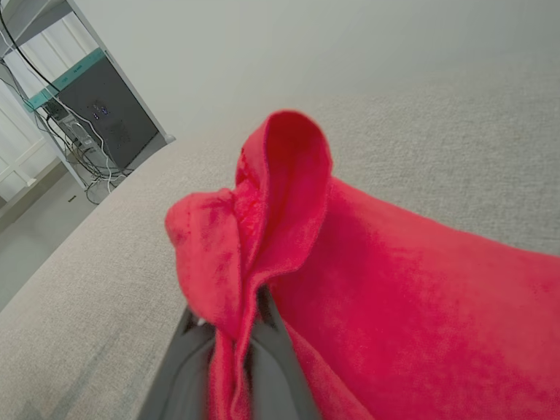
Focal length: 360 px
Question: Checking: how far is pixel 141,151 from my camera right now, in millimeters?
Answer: Pixel 141,151 sits about 1726 mm away.

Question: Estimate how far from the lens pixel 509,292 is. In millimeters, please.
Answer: The depth is 152 mm.

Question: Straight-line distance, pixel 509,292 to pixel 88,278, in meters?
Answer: ~0.368 m

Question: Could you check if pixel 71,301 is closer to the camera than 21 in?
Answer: yes

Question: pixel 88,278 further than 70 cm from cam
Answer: no

